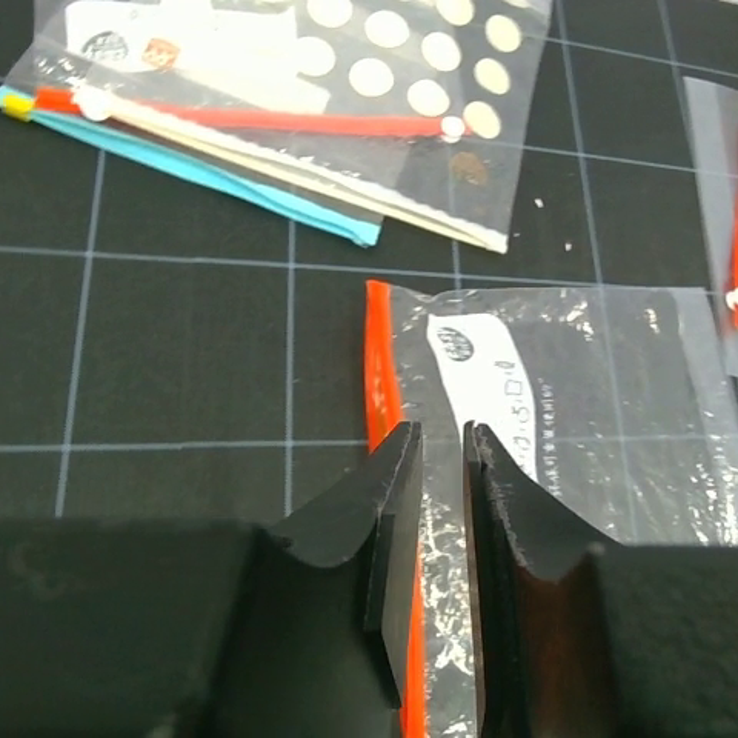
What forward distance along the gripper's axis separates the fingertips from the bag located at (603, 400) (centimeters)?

The bag located at (603, 400) is 15.5 centimetres ahead.

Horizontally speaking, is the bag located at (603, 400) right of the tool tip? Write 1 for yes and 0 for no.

1

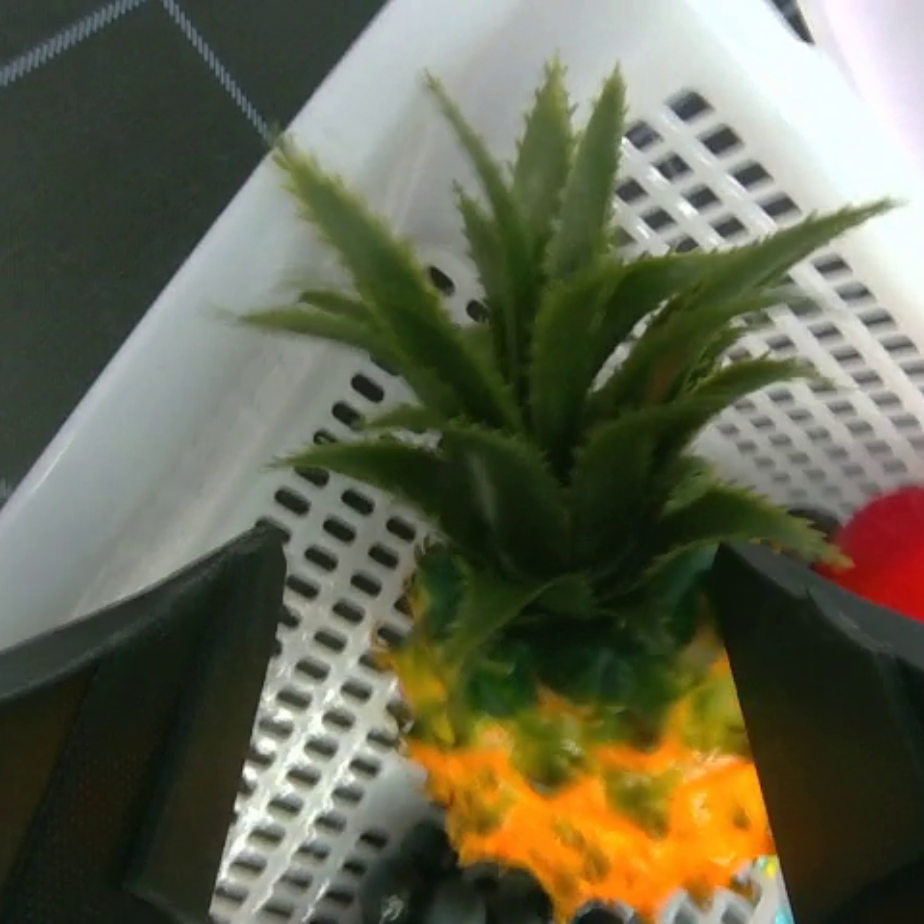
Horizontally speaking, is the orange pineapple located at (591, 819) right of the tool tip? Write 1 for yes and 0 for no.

1

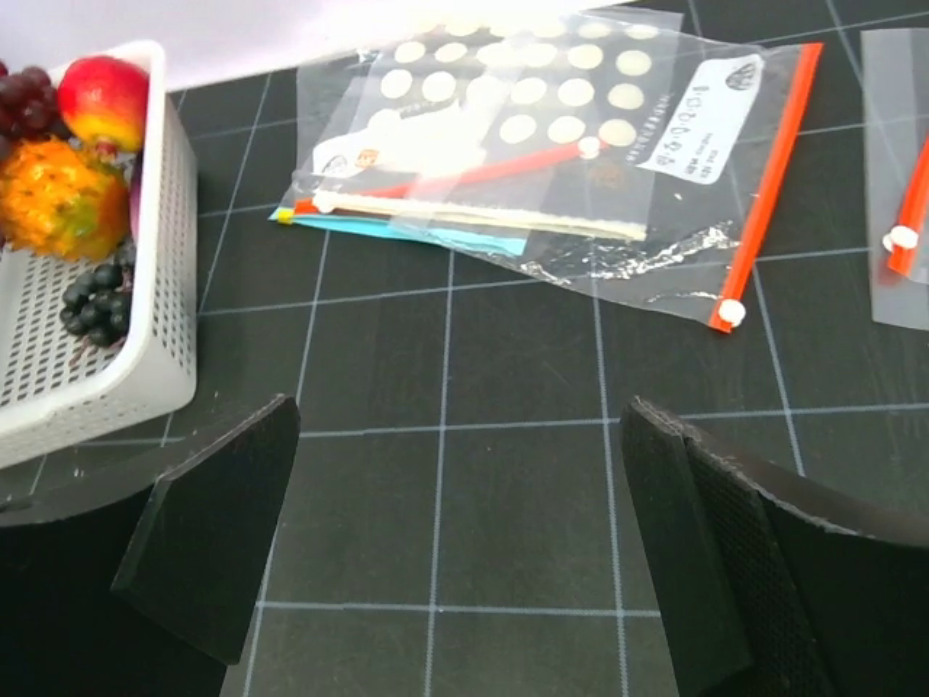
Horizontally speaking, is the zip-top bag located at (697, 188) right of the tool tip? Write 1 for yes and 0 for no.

1

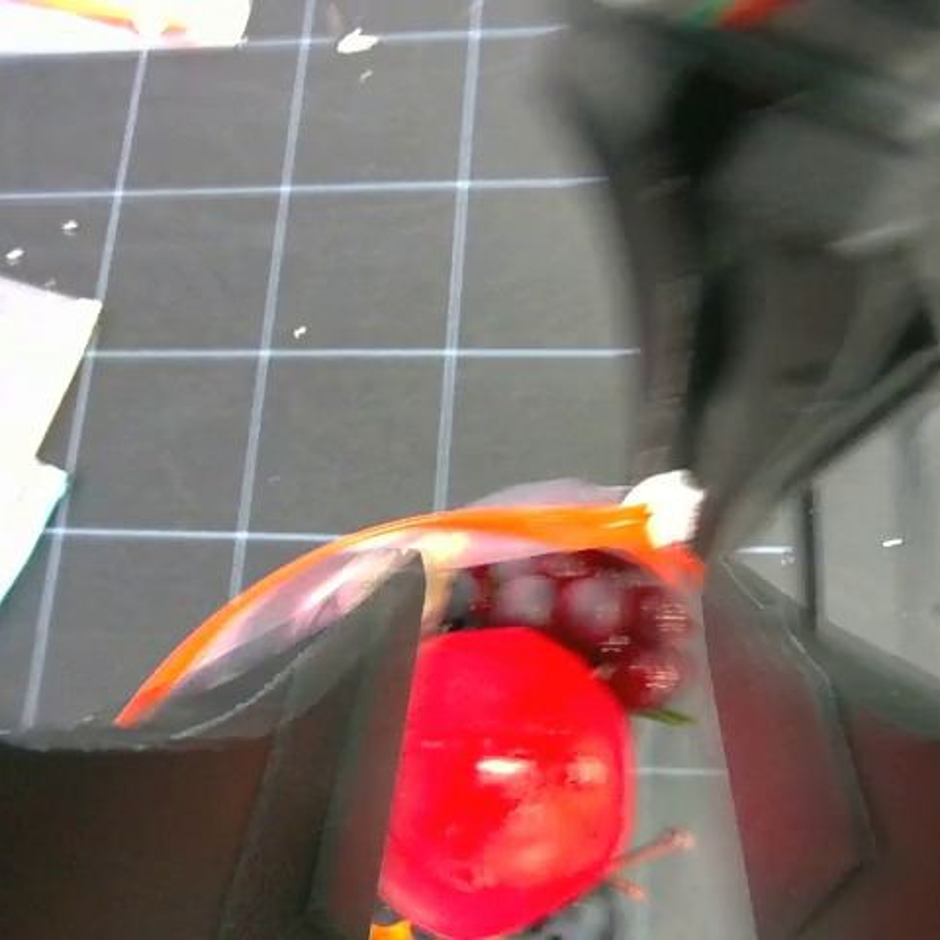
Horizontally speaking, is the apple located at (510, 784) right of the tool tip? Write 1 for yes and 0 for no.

0

